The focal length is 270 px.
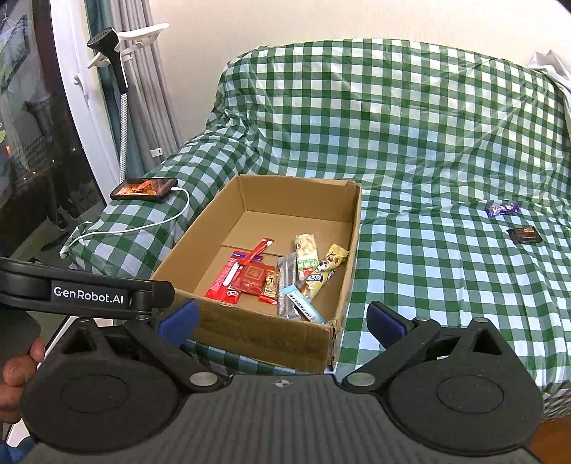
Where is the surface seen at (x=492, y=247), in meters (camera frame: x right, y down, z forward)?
(0.505, 0.021, 0.499)

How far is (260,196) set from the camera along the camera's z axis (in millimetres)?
626

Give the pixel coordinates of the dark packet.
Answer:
[525,236]

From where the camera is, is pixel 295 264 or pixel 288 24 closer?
pixel 295 264

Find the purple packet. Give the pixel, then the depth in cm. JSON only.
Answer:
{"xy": [503, 209], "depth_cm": 56.4}

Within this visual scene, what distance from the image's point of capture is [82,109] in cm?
83.7

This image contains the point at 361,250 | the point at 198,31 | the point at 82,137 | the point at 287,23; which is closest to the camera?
the point at 361,250

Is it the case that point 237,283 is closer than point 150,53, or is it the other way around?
point 237,283

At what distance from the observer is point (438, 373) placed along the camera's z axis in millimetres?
53

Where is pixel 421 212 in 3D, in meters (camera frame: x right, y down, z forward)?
(0.360, -0.069, 0.629)

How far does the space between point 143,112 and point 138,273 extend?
73.2 cm

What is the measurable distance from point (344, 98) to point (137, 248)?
69.0 cm

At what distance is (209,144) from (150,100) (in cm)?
50.7

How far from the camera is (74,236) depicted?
1.322 ft

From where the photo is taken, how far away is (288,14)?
0.70m

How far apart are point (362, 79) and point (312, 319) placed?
2.255 feet

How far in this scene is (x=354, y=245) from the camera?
388 mm

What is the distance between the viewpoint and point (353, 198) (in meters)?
0.55

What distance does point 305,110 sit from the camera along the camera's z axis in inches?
30.20
